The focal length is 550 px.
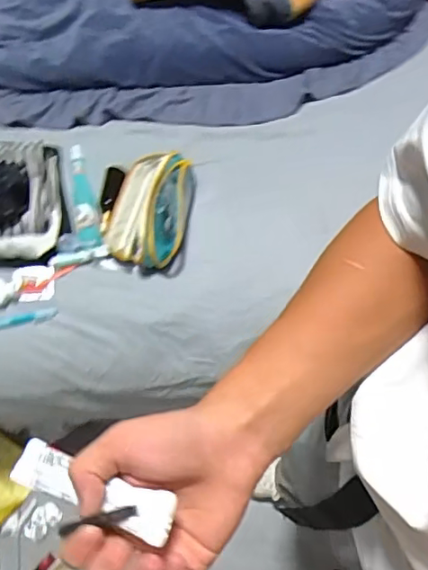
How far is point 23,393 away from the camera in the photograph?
3.274ft

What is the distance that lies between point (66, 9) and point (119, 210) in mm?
491

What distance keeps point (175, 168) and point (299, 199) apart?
0.892 ft

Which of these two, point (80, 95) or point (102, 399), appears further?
point (80, 95)

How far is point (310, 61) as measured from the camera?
3.934 ft

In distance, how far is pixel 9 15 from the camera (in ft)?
3.792

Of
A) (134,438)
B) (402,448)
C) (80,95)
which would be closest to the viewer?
(134,438)

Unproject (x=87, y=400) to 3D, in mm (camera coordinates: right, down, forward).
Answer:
(-240, 218, 1042)

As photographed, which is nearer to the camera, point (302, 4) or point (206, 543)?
point (206, 543)

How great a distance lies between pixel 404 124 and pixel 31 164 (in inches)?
31.54

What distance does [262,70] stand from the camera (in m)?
1.176

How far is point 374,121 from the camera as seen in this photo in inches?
47.33

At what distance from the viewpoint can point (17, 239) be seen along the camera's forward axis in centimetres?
96.9

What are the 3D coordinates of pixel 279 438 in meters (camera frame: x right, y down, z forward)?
(0.042, 0.098, 0.362)

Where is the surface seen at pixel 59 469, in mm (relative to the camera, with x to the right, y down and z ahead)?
(-104, 124, 371)

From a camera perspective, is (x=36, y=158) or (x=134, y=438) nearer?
(x=134, y=438)

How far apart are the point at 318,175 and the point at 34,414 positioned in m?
0.760

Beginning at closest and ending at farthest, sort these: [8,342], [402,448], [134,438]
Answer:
[134,438] < [402,448] < [8,342]

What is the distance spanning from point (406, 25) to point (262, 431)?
119.7 cm

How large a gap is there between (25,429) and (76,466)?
983 millimetres

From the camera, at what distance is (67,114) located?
1.148m

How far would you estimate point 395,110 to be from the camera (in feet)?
3.984

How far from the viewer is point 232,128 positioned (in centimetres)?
114.1
